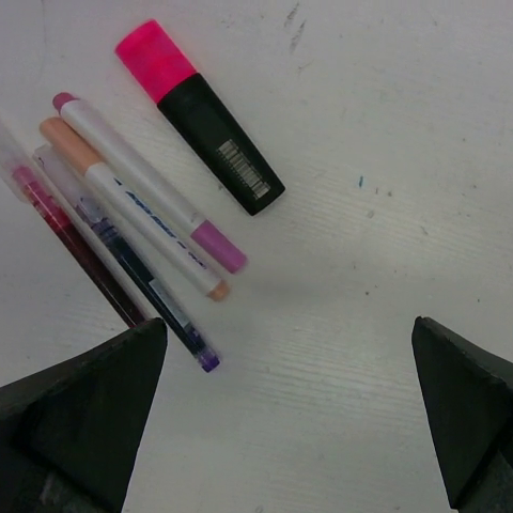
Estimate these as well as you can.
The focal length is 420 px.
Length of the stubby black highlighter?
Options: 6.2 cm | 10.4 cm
10.4 cm
